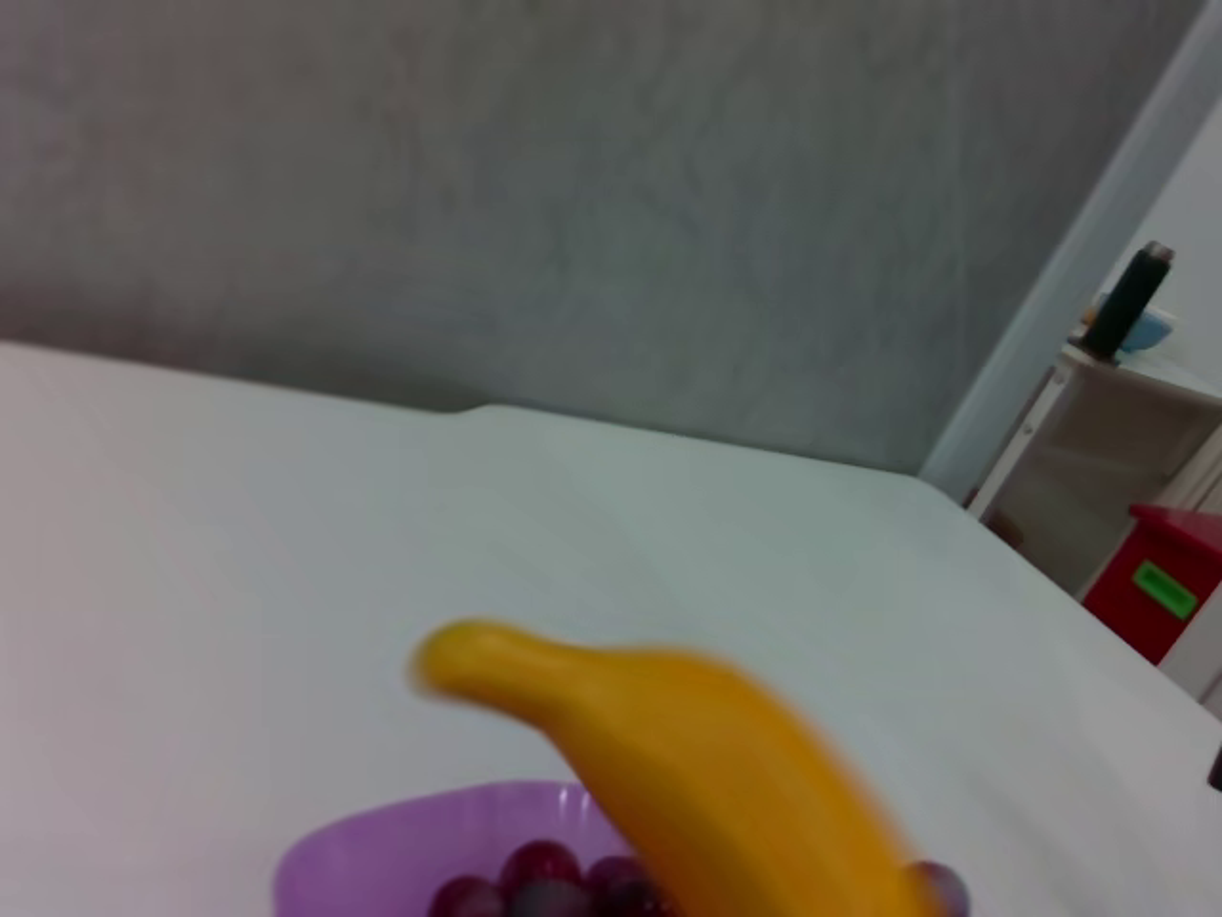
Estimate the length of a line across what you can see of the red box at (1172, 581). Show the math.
Physical size ≈ 12.3 cm
Edge pixels: (1116, 552), (1205, 599)
Apparent size = √((1205 - 1116)² + (599 - 552)²) = 101 px
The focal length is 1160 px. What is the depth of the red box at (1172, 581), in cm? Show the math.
Depth = focal length × physical size / apparent size = 1160 × 12.3 / 101 = 141.3 cm
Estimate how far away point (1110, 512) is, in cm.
183.4
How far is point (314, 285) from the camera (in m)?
0.552
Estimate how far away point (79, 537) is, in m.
0.386
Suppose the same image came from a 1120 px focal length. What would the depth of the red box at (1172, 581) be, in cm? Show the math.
Depth = focal length × physical size / apparent size = 1120 × 12.3 / 101 = 136.4 cm
